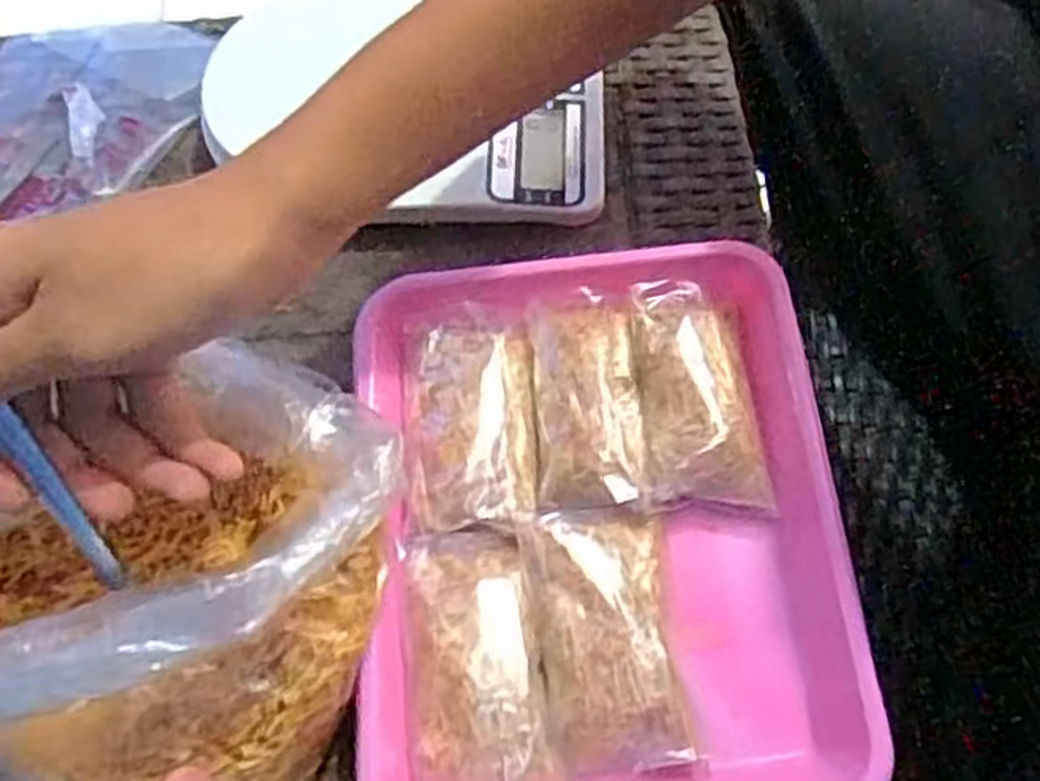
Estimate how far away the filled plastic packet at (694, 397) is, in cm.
37.6
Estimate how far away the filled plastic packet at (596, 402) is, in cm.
36.9
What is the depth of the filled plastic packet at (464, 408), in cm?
36.9
